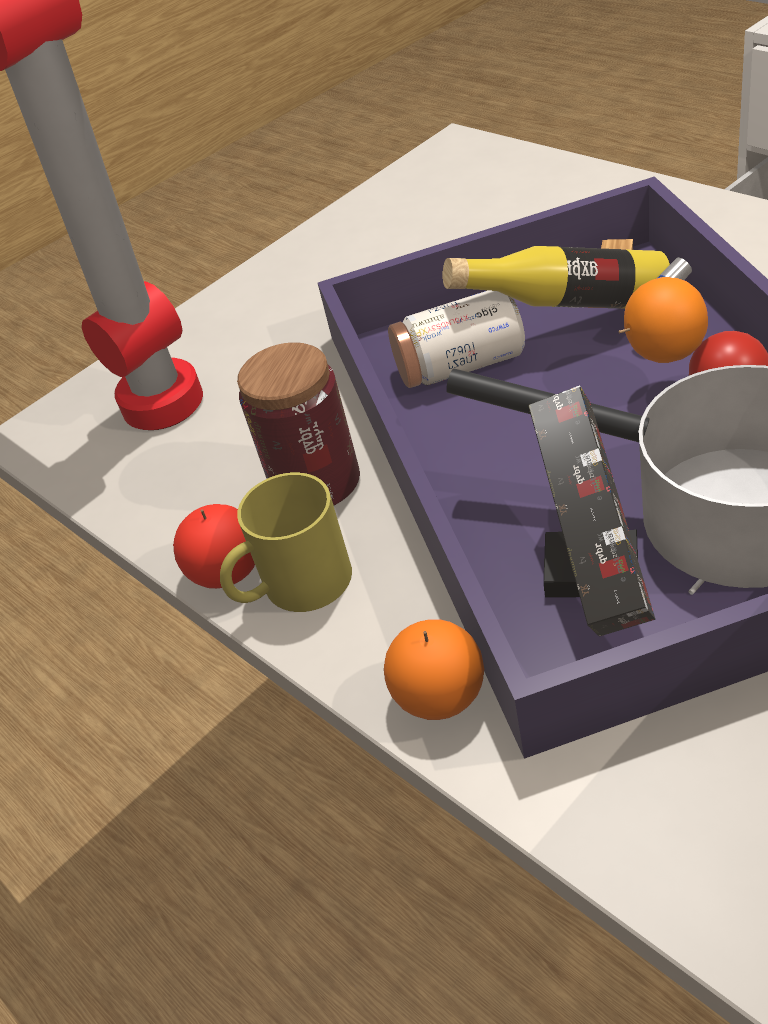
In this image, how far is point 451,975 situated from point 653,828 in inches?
34.08

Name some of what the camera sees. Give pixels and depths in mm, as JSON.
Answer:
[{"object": "jar", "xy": [298, 416], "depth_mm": 940}, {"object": "box", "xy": [590, 513], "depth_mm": 825}]

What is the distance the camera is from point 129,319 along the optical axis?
3.550ft

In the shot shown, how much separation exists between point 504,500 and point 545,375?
0.606 ft

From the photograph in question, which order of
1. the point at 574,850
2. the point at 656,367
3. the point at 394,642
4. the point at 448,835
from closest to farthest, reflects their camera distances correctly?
1. the point at 574,850
2. the point at 394,642
3. the point at 656,367
4. the point at 448,835

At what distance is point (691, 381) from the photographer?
0.913m

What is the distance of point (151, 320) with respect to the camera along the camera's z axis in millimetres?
1097

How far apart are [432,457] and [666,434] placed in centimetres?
22.9

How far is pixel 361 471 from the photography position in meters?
1.056

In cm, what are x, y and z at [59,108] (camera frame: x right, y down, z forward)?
(-27.8, -34.6, 91.9)

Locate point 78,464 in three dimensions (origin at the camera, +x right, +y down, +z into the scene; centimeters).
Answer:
(-32.7, -5.1, 114.6)

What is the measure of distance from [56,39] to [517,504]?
559 millimetres

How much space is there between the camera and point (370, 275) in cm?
117.4

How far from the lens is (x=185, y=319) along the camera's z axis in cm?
131.3

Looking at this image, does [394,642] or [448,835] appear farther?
[448,835]

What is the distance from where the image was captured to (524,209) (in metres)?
1.354

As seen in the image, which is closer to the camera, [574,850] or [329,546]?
[574,850]

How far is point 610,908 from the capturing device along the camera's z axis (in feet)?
2.315
